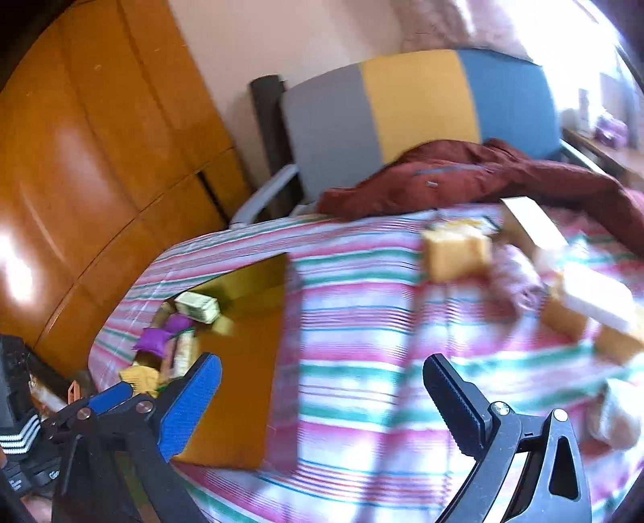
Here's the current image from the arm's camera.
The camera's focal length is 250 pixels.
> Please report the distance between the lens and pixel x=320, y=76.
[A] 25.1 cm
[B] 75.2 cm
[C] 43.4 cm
B
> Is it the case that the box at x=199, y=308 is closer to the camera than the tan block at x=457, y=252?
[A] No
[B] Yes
A
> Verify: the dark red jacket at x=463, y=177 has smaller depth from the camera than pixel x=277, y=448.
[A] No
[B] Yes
A
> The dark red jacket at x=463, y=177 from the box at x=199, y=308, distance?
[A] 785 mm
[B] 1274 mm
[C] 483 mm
C
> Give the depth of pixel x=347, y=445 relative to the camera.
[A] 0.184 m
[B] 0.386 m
A
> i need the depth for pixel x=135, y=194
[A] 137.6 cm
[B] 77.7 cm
B
